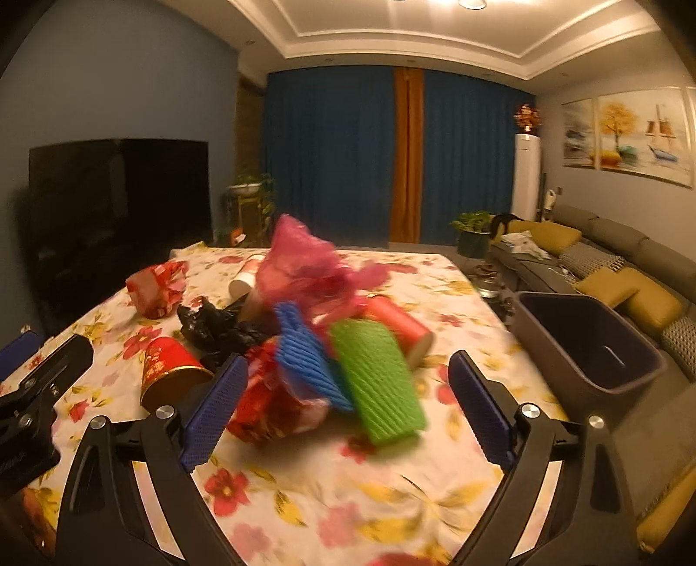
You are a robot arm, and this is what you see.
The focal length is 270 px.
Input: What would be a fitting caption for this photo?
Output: A gripper faces a pile of litter on a flowery tablecloth.
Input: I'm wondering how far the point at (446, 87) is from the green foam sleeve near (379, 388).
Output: 364.1cm
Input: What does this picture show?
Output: A robot gripper reaches over a table with a floral cloth, where paper cups, crumpled plastic bags and foam netting are piled up in a living room.
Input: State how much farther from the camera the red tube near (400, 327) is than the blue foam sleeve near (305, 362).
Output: 8.9cm
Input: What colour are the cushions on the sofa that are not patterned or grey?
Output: Mustard yellow
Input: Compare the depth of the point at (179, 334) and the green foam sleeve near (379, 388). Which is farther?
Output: the point at (179, 334)
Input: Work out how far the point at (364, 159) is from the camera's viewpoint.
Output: 299.5cm
